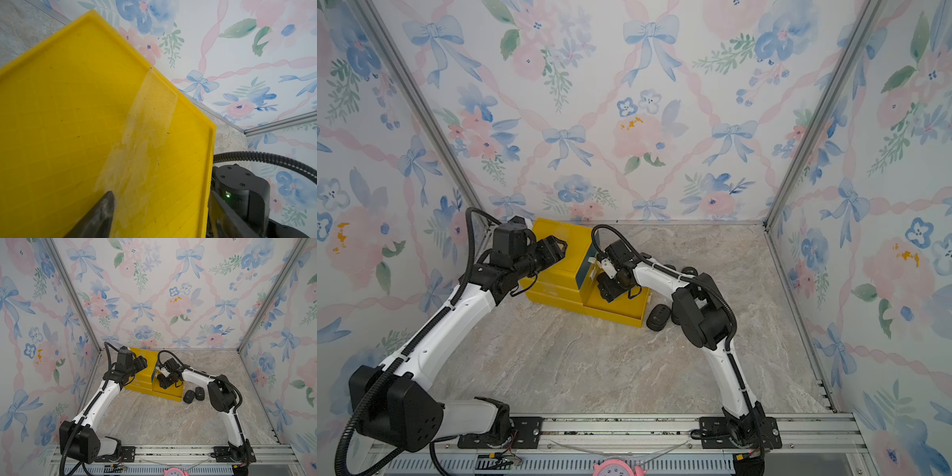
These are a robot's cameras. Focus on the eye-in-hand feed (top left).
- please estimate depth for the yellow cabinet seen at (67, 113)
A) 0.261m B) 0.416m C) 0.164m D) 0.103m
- D
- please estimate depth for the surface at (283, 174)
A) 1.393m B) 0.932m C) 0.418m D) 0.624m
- D
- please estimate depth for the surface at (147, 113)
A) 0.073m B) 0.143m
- B
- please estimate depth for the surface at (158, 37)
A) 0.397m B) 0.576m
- A
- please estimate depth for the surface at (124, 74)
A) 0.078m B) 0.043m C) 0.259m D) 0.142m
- D
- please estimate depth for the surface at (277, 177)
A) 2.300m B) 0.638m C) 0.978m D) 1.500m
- B
